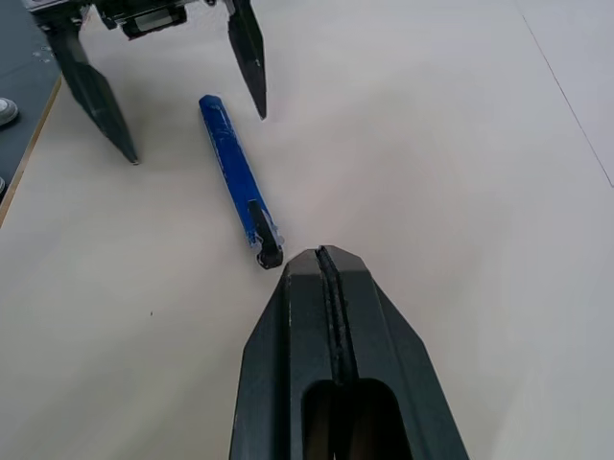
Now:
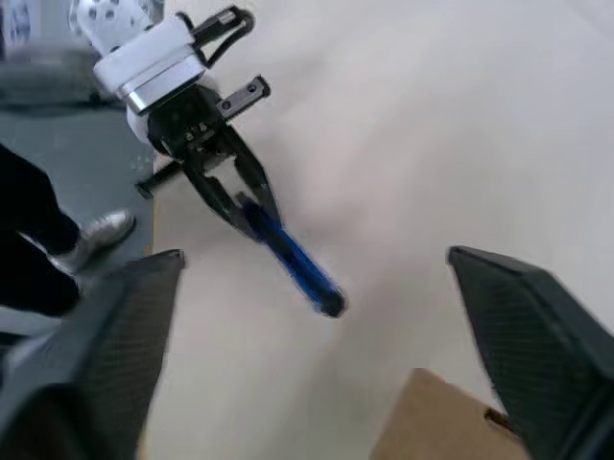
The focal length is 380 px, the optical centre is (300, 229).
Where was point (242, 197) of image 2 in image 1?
moved
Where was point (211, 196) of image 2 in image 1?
moved
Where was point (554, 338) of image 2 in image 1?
on the gripper
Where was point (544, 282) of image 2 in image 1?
on the gripper
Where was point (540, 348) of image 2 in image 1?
on the gripper
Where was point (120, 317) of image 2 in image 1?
on the gripper
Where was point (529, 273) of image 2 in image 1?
on the gripper
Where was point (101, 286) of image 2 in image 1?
on the gripper
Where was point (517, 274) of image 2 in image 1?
on the gripper
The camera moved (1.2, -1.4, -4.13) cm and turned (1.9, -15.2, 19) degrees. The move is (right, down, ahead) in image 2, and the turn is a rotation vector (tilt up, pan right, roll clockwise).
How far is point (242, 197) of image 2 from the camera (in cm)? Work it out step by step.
Match in image 1: it moved, so can't triangulate
Estimated depth ≈ 23.6 cm
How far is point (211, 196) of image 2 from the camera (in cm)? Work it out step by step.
Match in image 1: it moved, so can't triangulate
Estimated depth ≈ 21.3 cm
